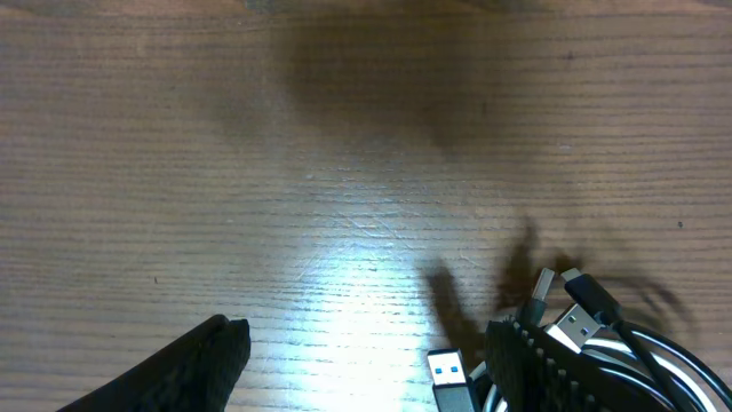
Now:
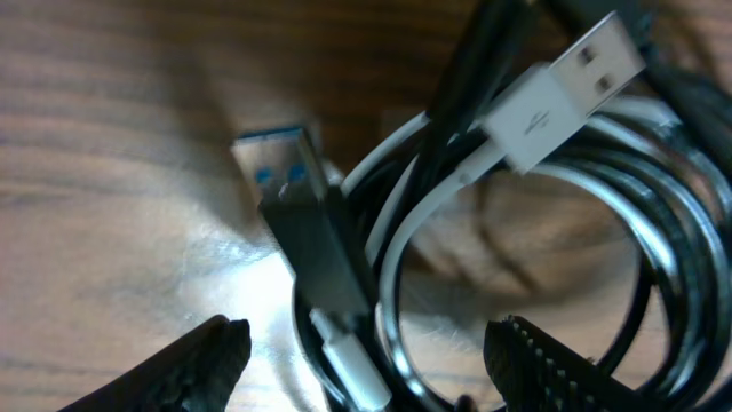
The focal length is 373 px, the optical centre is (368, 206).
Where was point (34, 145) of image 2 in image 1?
[283, 388]
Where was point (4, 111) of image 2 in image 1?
[273, 373]
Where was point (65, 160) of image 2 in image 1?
[297, 395]
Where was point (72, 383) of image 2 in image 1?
out of view
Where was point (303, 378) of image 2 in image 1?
out of view
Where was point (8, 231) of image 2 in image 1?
out of view
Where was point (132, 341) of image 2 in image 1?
out of view
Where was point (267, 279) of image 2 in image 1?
out of view
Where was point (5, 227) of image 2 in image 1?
out of view
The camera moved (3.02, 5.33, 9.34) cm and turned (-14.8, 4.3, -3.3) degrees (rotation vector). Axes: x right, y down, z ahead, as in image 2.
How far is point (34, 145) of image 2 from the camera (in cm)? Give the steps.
Same point in image 1: (283, 388)
Lens distortion: small
Without the rotation = (283, 388) rotated by (14.8, -4.3, 3.3) degrees = (254, 277)
Disparity in x = 254 - 34 = 220 px
Pixels from centre = 254 - 368 = -114 px
Depth = (focal length * move right - pixels from centre * move ahead) / disparity = (373 * 3.02 - (-114) * 9.34) / 220 = (1126.46 - (-1064.76)) / 220 = 2191.22 / 220 = 10.0 cm
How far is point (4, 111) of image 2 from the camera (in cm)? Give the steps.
Same point in image 1: (273, 373)
Lens distortion: small
Without the rotation = (273, 373) rotated by (14.8, -4.3, 3.3) degrees = (244, 264)
Disparity in x = 244 - 4 = 240 px
Pixels from centre = 244 - 368 = -124 px
Depth = (focal length * move right - pixels from centre * move ahead) / disparity = (373 * 3.02 - (-124) * 9.34) / 240 = (1126.46 - (-1158.16)) / 240 = 2284.62 / 240 = 9.5 cm
